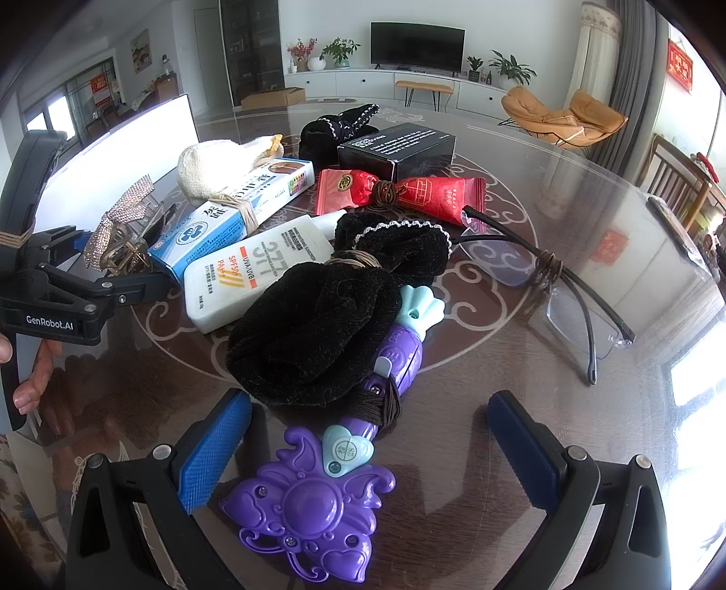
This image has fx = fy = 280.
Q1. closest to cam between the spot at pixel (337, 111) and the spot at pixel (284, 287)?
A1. The spot at pixel (284, 287)

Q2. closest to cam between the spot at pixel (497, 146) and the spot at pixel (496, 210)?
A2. The spot at pixel (496, 210)

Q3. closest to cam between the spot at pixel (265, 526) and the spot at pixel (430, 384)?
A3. The spot at pixel (265, 526)

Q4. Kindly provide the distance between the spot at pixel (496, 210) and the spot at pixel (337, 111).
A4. Around 355 millimeters

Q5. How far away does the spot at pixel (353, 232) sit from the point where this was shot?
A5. Around 126 millimeters

